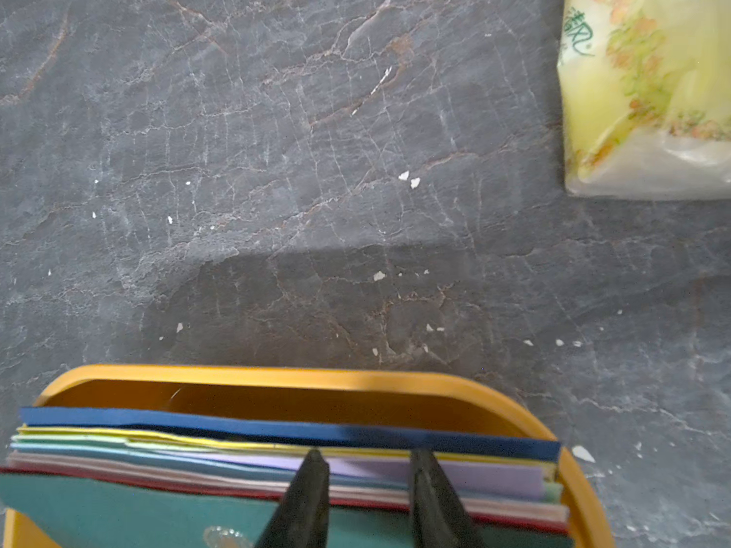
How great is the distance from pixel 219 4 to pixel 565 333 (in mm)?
288

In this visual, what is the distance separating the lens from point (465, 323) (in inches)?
6.45

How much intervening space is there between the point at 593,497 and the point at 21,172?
0.417 metres

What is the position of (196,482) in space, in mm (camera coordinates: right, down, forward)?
(-58, 66, 114)

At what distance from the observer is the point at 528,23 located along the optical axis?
0.167 metres

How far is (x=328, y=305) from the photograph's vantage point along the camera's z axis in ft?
0.614

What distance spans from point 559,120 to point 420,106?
0.230ft

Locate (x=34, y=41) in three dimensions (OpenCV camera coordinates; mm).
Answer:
(-281, -185, 287)

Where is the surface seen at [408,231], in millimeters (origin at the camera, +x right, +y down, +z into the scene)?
(23, -21, 177)

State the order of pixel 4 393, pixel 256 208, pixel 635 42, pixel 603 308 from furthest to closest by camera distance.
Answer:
pixel 4 393 > pixel 256 208 > pixel 603 308 > pixel 635 42

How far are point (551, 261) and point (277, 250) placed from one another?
149 mm

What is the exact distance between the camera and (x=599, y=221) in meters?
0.150

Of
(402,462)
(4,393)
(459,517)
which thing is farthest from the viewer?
(4,393)

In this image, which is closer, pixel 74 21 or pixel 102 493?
pixel 102 493

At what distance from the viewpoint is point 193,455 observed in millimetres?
116

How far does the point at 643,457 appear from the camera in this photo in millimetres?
138

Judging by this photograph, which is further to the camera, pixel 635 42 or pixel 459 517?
pixel 635 42

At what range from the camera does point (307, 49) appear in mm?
206

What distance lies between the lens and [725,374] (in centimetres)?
13.2

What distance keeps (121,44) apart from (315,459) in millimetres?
317

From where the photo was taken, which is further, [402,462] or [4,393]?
[4,393]

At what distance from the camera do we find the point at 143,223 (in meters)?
0.234

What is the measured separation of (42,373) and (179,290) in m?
0.136
